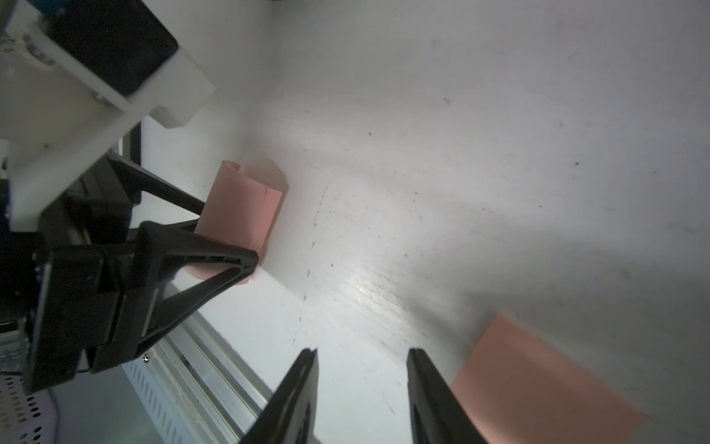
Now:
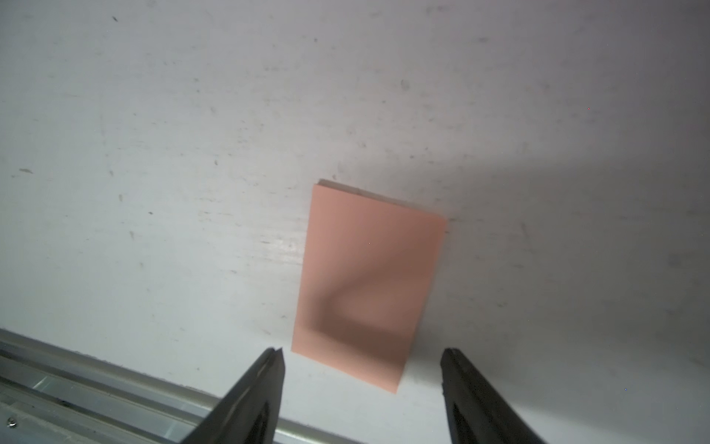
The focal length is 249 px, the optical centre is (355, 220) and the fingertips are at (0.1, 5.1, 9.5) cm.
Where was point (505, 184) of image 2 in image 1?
out of view
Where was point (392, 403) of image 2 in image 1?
out of view
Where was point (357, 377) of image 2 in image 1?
out of view
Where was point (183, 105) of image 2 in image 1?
[397, 205]
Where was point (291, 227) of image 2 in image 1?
[455, 335]
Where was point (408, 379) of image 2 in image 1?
out of view
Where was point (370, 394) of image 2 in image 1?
out of view
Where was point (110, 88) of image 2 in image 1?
[344, 173]
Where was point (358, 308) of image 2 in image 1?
out of view
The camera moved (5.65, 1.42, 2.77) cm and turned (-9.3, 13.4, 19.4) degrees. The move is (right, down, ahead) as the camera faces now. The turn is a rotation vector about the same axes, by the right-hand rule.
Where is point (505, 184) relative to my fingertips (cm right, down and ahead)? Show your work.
Match in image 1: out of view, so can't triangulate
Depth ≈ 8.4 cm
Right of the camera = (x − centre x) × depth ÷ focal length = (505 − 355) × 8.4 ÷ 249 = 5.1 cm
Down from the camera = (y − centre y) × depth ÷ focal length = (184 − 220) × 8.4 ÷ 249 = -1.2 cm
From the fingertips = (right, down, depth) − fingertips = (5.1, -1.2, 8.4) − (0.1, 5.1, 9.5) = (5.0, -6.3, -1.1) cm
Between the fingers? no
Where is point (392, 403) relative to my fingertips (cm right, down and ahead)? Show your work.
Match in image 1: out of view, so can't triangulate
Depth ≈ 11.7 cm
Right of the camera ≈ 1.7 cm
Down from the camera ≈ 8.0 cm
From the fingertips = (right, down, depth) − fingertips = (1.7, 8.0, 11.7) − (0.1, 5.1, 9.5) = (1.6, 2.9, 2.2) cm
Between the fingers? no
